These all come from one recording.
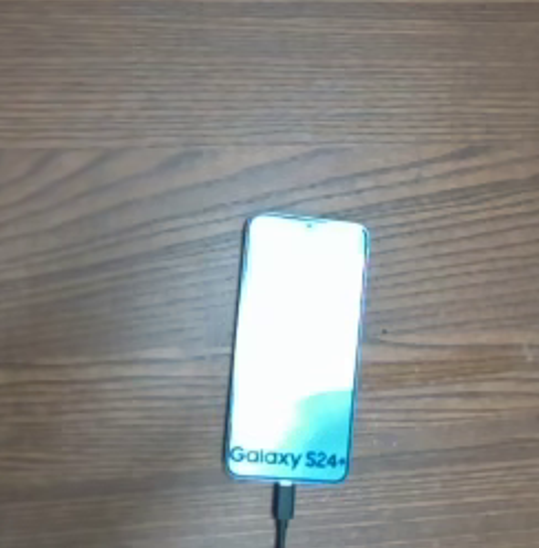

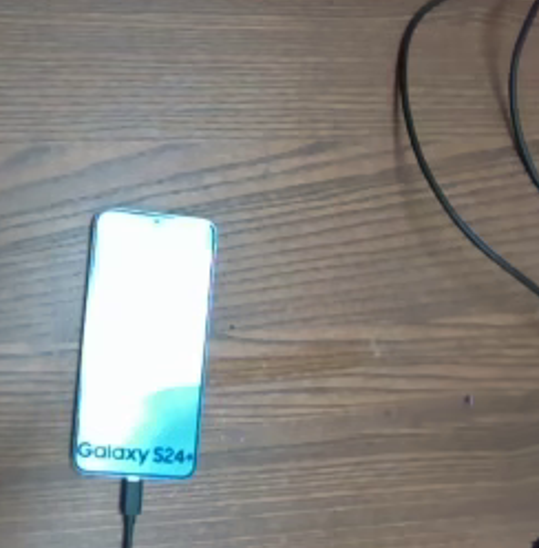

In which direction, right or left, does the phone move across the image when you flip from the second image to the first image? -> right
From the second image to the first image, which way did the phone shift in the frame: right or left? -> right
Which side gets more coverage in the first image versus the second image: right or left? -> left
